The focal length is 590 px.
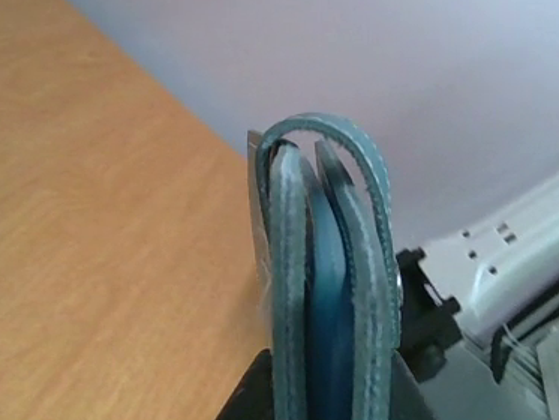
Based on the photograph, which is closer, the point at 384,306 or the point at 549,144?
the point at 384,306

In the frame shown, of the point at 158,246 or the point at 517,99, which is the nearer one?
the point at 158,246

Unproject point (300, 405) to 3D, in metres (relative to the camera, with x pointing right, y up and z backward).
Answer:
(0.003, -0.024, -0.074)

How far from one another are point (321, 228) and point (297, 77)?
65.0cm

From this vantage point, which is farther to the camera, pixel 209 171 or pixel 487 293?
pixel 209 171

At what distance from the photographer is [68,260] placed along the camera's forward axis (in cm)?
43.8

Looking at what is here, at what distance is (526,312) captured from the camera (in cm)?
77.4

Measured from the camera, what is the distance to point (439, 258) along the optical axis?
1.412 feet

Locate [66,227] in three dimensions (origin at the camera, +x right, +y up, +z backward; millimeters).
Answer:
(-160, -12, -458)

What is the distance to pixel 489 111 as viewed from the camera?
26.63 inches

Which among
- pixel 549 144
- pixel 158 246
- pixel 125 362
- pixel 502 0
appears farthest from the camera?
pixel 549 144

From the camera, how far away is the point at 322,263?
0.246 ft

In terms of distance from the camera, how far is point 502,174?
70.3 cm

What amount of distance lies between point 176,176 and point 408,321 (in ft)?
0.956

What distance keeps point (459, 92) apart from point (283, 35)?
0.720 ft

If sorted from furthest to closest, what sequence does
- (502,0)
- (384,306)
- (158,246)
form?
(502,0) → (158,246) → (384,306)

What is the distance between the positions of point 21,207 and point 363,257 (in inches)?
16.43

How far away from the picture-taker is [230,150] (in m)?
0.719

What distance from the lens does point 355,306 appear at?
0.072m

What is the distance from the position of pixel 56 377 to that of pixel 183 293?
0.458ft

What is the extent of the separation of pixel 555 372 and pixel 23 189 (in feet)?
2.435

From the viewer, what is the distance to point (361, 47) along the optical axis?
26.68 inches

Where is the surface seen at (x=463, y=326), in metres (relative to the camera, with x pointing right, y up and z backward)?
(0.135, -0.085, -0.425)
